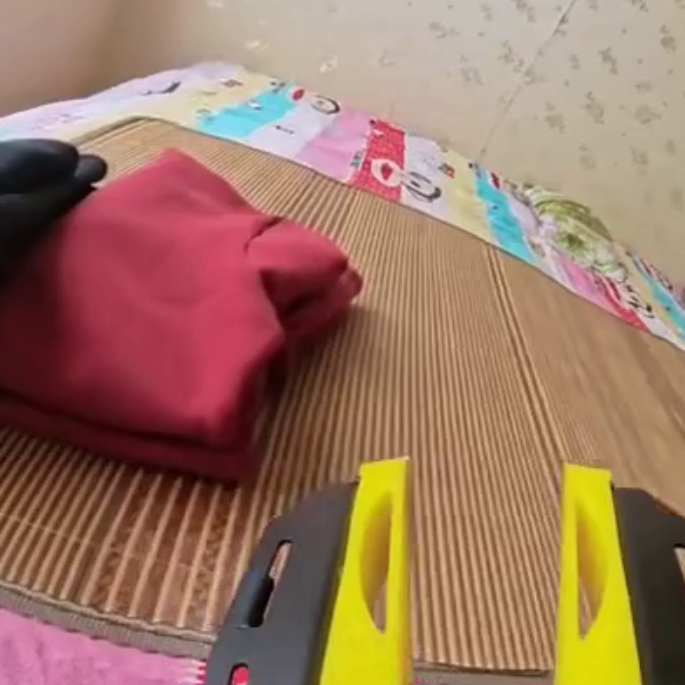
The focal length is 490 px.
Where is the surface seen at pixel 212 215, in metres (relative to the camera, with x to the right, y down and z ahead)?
(-0.115, -0.111, 0.437)

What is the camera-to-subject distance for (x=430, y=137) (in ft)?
4.867

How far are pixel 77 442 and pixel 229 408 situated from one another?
11.9 centimetres

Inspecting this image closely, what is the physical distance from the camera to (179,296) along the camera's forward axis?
1.202 feet

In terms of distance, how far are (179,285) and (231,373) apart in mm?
87

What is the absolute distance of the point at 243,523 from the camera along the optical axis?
0.317 m

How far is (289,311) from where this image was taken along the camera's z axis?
1.377 ft

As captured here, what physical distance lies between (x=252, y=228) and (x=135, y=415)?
0.177 metres

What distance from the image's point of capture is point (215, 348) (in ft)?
1.125

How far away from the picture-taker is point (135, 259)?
1.229ft

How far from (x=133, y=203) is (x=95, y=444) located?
197 mm

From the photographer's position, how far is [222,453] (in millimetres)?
333

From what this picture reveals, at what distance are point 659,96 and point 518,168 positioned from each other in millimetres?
502

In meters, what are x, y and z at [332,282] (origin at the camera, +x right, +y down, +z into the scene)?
(-0.009, -0.053, 0.447)

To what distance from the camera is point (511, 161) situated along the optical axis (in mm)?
1458

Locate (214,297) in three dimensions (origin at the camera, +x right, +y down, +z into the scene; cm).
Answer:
(-9.3, -3.4, 36.6)

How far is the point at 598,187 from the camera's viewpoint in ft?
4.666

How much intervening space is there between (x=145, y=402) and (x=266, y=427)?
103 millimetres
